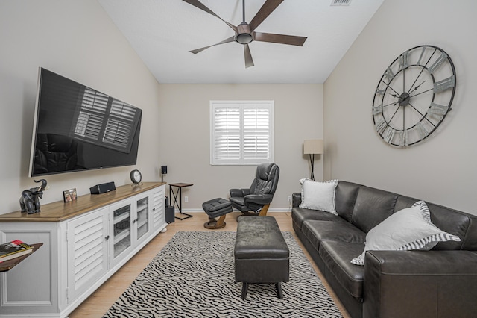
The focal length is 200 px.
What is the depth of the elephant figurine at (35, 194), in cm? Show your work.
Edges: (36, 179), (27, 213)
Real span ~ 28.2 cm
Apparent span = sqrt((36 - 27)**2 + (213 - 179)**2) = 35 px
Distance = focal length * real span / apparent span = 200 * 28.2 / 35 = 161.1 cm
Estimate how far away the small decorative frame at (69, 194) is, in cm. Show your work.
Edges: (63, 197), (76, 194)
Real span ~ 14.6 cm
Apparent span = sqrt((76 - 63)**2 + (197 - 194)**2) = 13 px
Distance = focal length * real span / apparent span = 200 * 14.6 / 13 = 224.6 cm
